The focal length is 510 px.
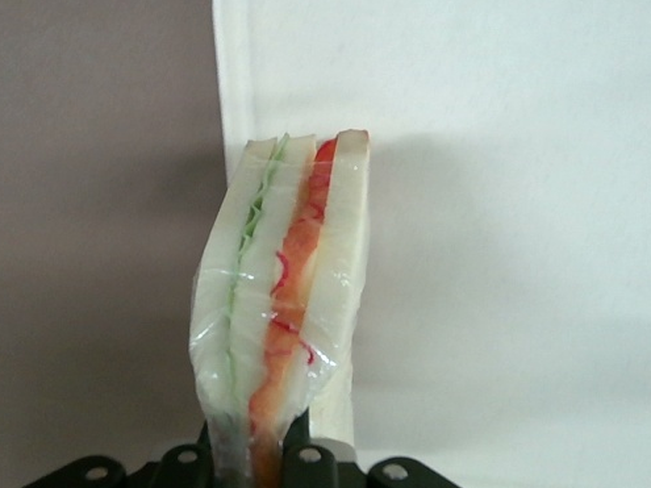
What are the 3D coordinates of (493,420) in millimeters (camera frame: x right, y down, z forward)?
(77, 81, 237)

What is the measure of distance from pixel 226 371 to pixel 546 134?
149 mm

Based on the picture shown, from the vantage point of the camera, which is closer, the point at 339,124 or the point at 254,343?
the point at 254,343

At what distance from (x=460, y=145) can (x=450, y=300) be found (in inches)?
2.62

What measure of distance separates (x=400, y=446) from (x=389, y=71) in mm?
173

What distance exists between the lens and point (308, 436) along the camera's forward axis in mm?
129

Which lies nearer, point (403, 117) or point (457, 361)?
point (403, 117)

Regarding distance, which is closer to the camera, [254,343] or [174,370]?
[254,343]

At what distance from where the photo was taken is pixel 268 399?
13.2cm

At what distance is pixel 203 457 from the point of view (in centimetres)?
11.4

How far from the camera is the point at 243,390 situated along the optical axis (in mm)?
135

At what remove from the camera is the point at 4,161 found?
0.247m

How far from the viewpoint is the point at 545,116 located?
0.198 meters

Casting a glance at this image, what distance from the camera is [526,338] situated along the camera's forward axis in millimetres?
224

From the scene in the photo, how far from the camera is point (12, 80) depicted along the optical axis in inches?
9.20

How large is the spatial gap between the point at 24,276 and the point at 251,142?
159mm

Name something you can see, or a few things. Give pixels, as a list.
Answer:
- film-wrapped sandwich (279,311)

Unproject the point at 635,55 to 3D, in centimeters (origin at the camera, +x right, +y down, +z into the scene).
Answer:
(11.1, -6.7, 18.8)
